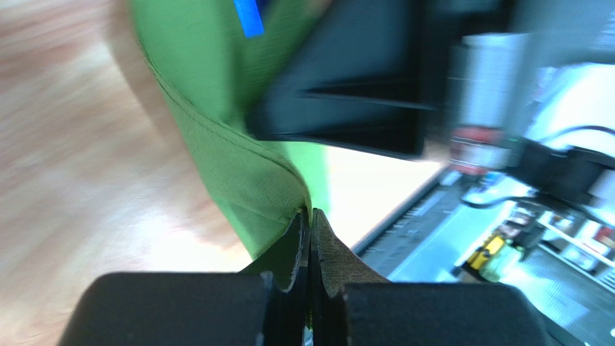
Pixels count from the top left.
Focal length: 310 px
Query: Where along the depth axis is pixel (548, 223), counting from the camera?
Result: About 3.891 metres.
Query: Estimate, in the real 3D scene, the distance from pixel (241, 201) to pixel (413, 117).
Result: About 0.086 metres.
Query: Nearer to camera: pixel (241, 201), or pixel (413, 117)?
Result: Pixel (413, 117).
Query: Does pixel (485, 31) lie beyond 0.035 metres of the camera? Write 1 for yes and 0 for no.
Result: 1
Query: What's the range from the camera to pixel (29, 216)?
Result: About 0.111 metres.
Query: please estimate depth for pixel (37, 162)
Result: About 0.104 metres.
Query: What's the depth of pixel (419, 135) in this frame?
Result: About 0.114 metres.
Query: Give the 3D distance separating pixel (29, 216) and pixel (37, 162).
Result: About 0.022 metres.
